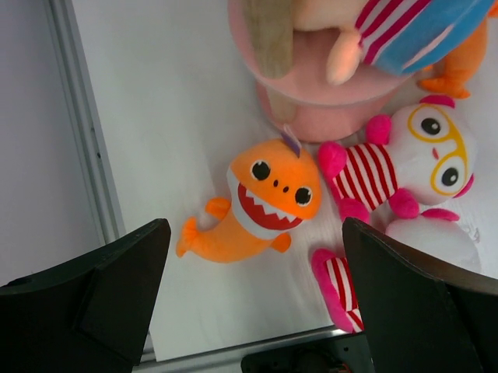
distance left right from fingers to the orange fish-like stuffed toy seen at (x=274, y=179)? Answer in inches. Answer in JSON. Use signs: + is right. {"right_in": 0.8}
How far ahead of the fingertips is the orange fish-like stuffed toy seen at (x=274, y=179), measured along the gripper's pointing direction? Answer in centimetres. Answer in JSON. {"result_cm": 14.7}
